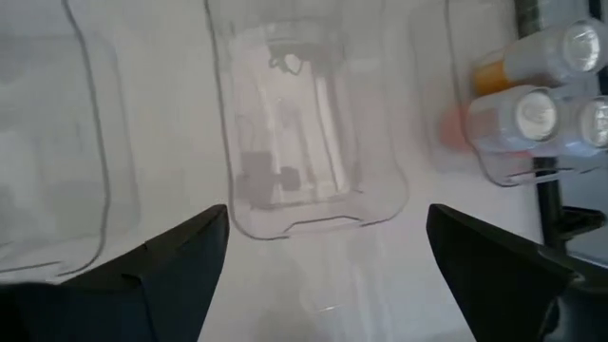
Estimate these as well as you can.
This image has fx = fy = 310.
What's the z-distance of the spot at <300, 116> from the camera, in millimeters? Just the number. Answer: 395
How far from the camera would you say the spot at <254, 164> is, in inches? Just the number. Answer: 15.3
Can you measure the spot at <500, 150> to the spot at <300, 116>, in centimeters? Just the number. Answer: 22.9
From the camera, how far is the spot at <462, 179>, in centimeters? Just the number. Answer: 43.2
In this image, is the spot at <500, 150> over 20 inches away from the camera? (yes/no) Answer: no
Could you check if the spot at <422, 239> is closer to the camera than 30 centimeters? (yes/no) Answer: no
